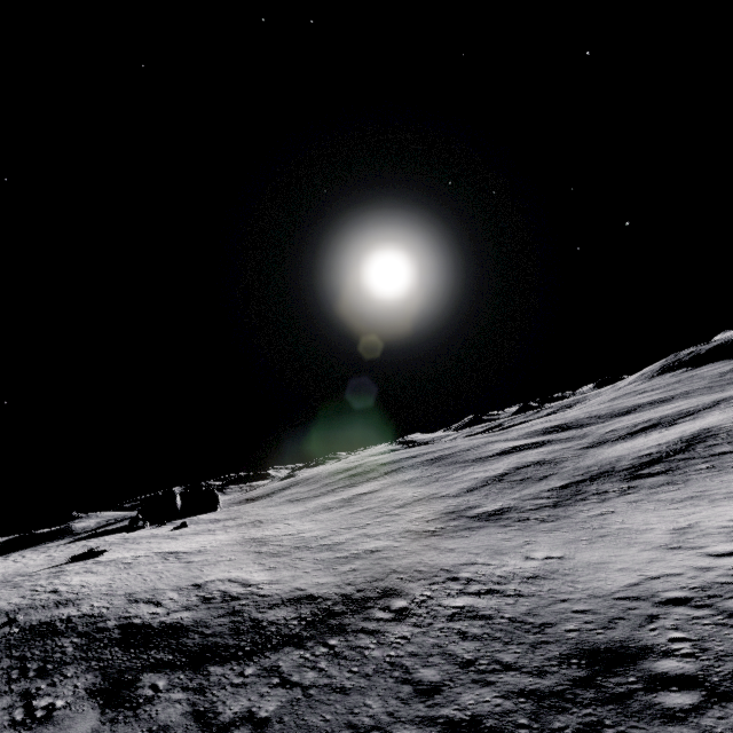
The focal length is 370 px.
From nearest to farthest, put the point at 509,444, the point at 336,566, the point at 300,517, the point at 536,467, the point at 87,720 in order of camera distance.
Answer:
the point at 87,720 → the point at 336,566 → the point at 536,467 → the point at 300,517 → the point at 509,444

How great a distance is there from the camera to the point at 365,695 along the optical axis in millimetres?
14328

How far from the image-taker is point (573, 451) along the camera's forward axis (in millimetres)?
53062

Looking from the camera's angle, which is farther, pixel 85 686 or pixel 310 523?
pixel 310 523

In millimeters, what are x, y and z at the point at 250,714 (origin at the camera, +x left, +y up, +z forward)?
(4713, -14093, 14859)

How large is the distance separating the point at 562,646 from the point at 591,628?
5.04 ft

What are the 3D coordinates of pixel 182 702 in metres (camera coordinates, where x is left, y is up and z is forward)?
(8.23, -15.05, 16.41)

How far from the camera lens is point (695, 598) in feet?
47.1

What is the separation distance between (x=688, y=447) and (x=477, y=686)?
3460 cm

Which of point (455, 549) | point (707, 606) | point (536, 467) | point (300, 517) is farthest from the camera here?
point (300, 517)

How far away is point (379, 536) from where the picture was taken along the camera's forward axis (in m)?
34.9

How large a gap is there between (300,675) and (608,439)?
55.6 m

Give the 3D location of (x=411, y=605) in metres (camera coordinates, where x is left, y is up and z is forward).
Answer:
(-2.50, -13.21, 20.28)

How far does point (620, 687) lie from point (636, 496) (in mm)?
21069

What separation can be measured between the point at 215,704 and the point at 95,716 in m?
5.71

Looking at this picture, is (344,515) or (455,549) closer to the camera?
(455,549)

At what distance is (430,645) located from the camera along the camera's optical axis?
16.3 m

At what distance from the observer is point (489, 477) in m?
50.0

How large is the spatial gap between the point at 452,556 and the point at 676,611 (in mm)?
13687

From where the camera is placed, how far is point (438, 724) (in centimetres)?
1215

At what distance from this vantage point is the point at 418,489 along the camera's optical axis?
56531 millimetres

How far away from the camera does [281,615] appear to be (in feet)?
73.9

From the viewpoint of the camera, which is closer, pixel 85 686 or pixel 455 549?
pixel 85 686
